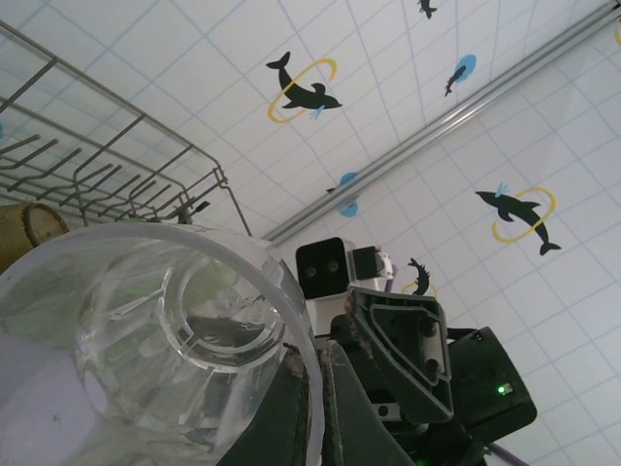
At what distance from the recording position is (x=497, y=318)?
739 mm

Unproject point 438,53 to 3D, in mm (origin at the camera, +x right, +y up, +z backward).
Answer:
(223, 313, -654)

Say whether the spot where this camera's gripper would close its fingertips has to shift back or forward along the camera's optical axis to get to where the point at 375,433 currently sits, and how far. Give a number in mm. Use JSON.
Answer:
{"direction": "back", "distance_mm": 39}

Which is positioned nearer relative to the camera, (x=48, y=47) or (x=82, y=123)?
(x=48, y=47)

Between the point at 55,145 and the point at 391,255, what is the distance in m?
0.641

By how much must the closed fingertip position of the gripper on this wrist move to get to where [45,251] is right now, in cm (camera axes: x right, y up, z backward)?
(-6.8, 2.9, 0.0)

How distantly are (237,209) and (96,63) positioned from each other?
15.86 inches

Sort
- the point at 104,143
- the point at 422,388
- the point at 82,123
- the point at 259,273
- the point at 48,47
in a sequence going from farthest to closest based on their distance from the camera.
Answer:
1. the point at 104,143
2. the point at 82,123
3. the point at 48,47
4. the point at 422,388
5. the point at 259,273

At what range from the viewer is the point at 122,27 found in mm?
384

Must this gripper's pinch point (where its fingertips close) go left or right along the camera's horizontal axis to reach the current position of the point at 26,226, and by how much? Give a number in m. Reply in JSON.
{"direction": "left", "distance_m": 0.194}

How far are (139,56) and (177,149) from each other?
0.522 ft

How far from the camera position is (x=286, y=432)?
57mm

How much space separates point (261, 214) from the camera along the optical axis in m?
0.835

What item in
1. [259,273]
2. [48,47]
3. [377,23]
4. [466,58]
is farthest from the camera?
[466,58]

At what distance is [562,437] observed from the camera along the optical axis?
664 millimetres

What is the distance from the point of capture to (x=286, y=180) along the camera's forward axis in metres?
0.767

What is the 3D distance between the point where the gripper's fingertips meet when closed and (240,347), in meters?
0.082

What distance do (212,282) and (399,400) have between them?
0.101 m

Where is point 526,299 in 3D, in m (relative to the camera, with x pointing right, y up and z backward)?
(0.419, -0.125, -0.728)

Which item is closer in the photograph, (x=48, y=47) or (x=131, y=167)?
(x=48, y=47)

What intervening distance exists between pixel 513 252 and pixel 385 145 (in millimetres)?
343

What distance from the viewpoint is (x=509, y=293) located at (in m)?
0.740

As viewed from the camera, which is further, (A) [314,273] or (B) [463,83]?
(B) [463,83]

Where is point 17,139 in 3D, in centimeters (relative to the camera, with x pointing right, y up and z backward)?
(-33.3, 10.9, -42.9)

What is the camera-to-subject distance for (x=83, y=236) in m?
0.096

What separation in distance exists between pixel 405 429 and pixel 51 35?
1.465 feet

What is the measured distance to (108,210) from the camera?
21.03 inches
